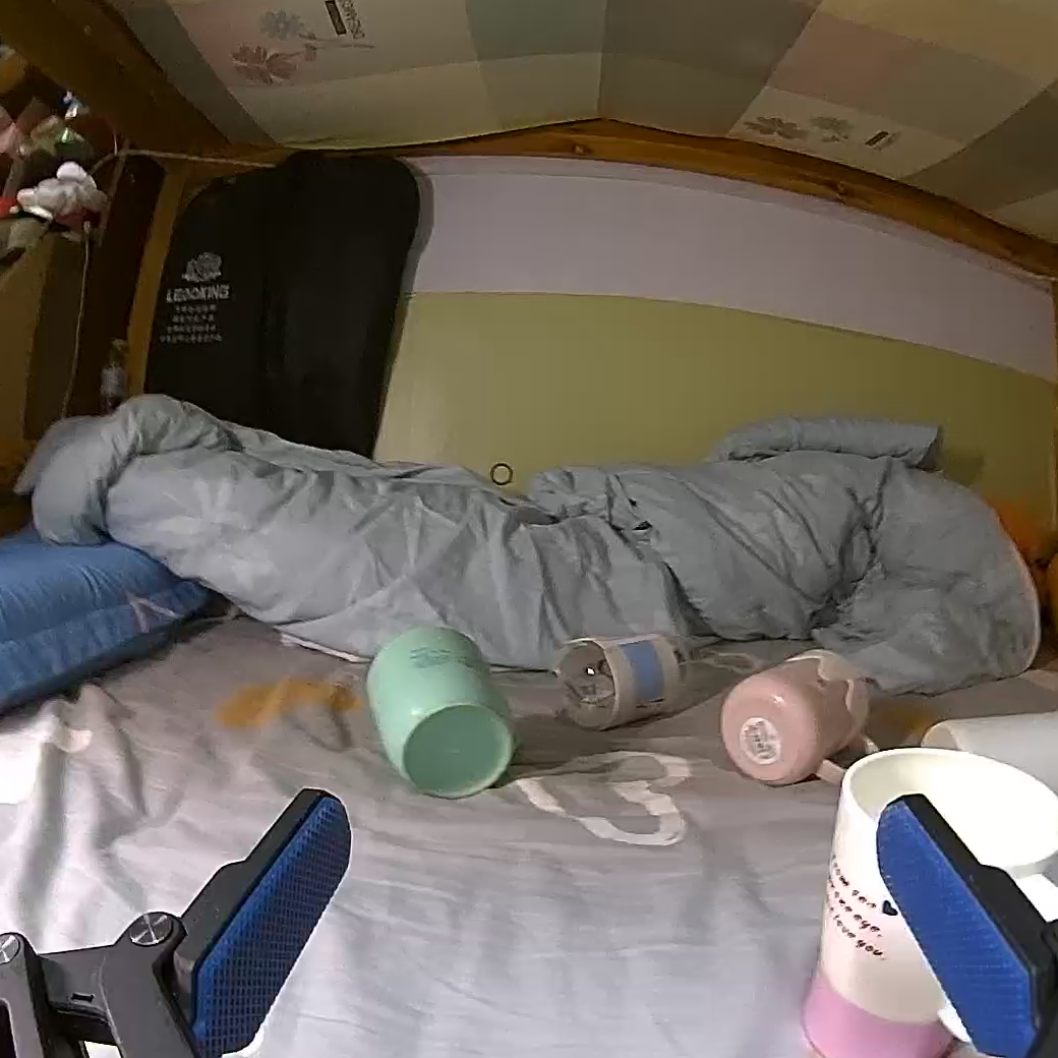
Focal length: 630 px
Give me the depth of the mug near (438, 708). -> 0.351 meters
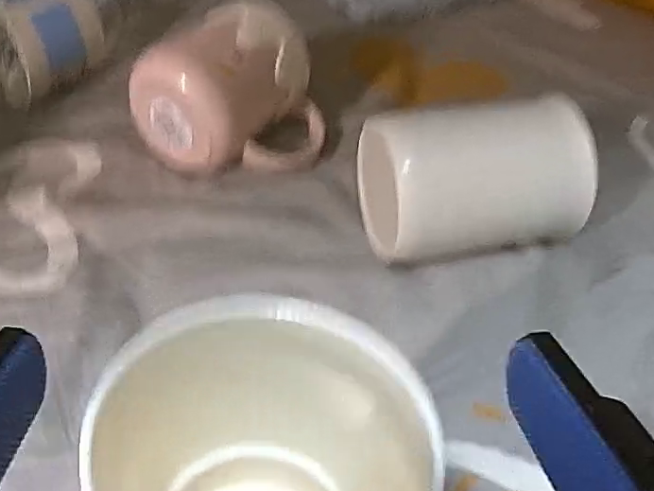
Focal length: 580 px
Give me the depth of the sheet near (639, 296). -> 0.263 meters
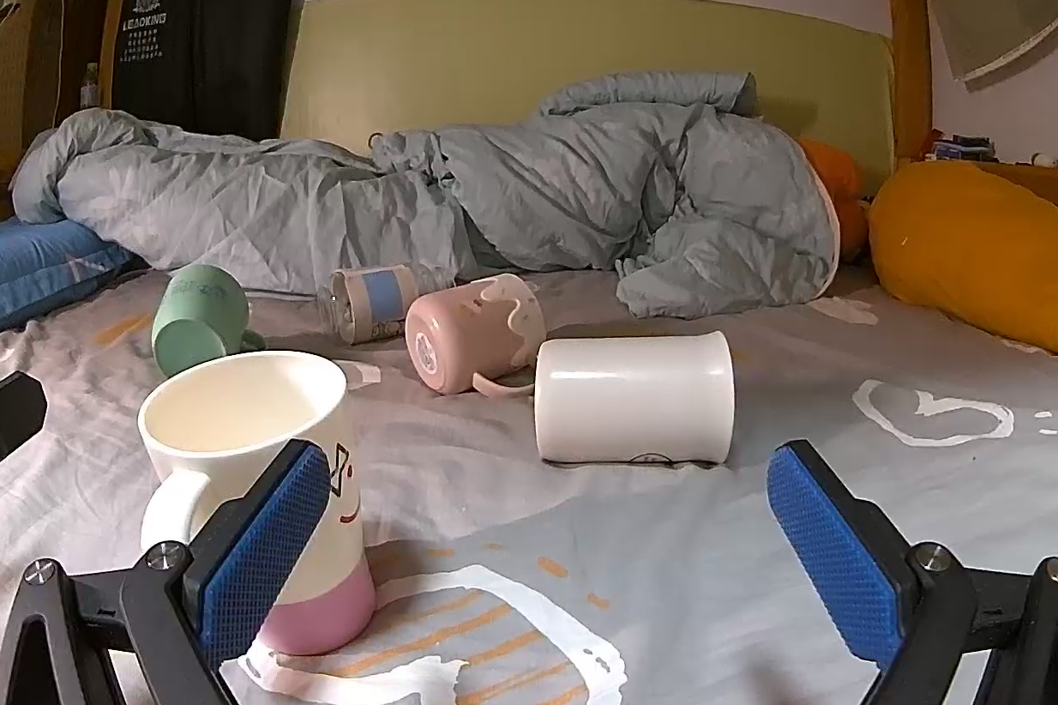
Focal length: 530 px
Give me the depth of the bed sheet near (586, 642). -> 0.168 meters
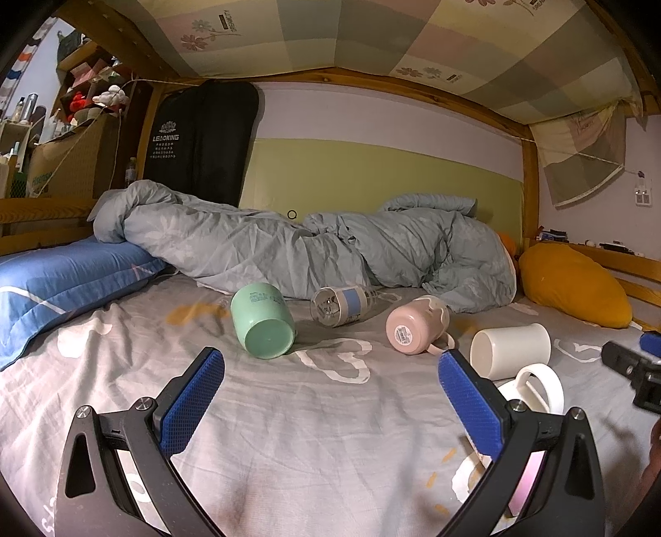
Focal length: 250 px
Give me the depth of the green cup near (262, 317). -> 0.319 meters
